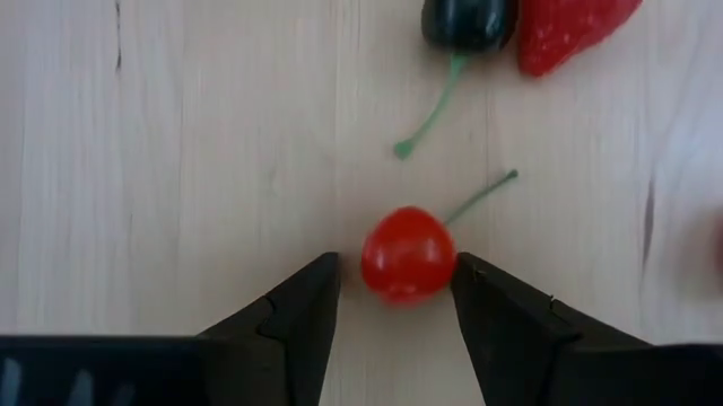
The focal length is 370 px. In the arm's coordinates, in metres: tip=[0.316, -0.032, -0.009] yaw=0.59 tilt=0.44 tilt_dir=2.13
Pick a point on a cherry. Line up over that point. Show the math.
Cherry: pixel (408, 253)
Going straight down, the gripper lands at: (398, 270)
Error right in the image ≈ 0.000 m
Error up in the image ≈ 0.006 m
Image right, in the arm's axes = (cos(yaw), sin(yaw)) = (cos(0.59), sin(0.59)) = (0.831, 0.556)
Image up, in the arm's axes = (-sin(yaw), cos(yaw)) = (-0.556, 0.831)
Move = error right × image right + error up × image up = 0.000 × (0.831, 0.556) + 0.006 × (-0.556, 0.831) = (-0.003, 0.005) m
Target = tip + move = (0.316, -0.032) + (-0.003, 0.005) = (0.313, -0.027) m
Distance to move = √((-0.003)² + 0.005²) = 0.006 m
Lined up to begin with (within 0.02 m)? 0.006 < 0.02, so yes
